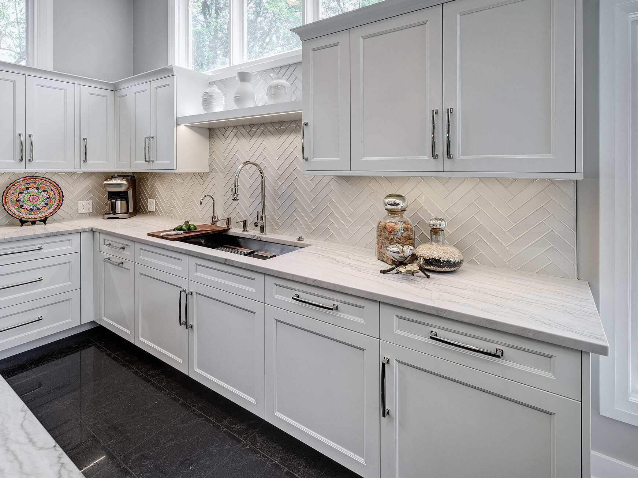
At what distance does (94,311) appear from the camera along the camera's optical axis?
3.19 metres

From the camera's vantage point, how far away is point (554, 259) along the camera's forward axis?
1772mm

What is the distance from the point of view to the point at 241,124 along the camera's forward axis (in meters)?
2.87

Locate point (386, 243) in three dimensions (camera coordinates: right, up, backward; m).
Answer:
(0.35, -0.02, -1.96)

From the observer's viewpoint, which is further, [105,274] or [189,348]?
[105,274]

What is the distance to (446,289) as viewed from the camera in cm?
155

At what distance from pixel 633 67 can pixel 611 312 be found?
1033 mm

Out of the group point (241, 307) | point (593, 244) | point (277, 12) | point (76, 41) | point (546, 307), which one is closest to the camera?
point (546, 307)

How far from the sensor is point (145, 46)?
148 inches

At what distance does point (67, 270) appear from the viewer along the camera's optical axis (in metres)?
3.01

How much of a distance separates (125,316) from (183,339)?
2.55ft

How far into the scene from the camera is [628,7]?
1.58 m

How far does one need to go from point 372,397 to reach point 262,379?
0.66 metres

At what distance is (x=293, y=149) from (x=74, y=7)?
106 inches

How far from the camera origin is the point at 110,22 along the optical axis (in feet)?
12.1

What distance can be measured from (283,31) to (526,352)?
2605 millimetres

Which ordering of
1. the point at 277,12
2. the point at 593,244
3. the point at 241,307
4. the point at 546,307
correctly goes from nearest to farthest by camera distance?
the point at 546,307 < the point at 593,244 < the point at 241,307 < the point at 277,12

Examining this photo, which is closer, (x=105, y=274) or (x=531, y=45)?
(x=531, y=45)

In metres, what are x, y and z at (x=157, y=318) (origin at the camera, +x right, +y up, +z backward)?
(-1.12, -0.55, -2.60)

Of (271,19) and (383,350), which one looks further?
(271,19)

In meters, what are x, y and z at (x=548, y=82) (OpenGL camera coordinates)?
(0.86, 0.58, -1.45)

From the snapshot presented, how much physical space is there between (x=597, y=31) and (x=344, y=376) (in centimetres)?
181

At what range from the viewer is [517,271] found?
1856mm
